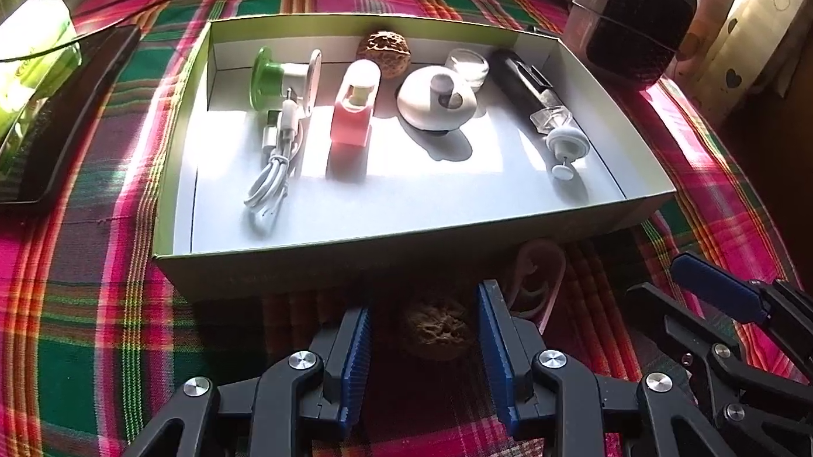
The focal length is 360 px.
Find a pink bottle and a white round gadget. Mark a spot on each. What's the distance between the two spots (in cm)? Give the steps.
Pink bottle: at (352, 114), depth ≈ 15.7 cm
White round gadget: at (436, 98), depth ≈ 18.2 cm
Gap across the image ≈ 4.1 cm
Depth gap = 18.2 - 15.7 = 2.5 cm
Straight-line distance = sqrt(gap across the image^2 + depth gap^2) = sqrt(4.1^2 + 2.5^2) = 4.8 cm
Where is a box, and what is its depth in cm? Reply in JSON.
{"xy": [476, 190], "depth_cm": 17.5}
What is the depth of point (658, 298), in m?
0.112
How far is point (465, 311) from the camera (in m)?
0.120
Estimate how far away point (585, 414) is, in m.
0.059
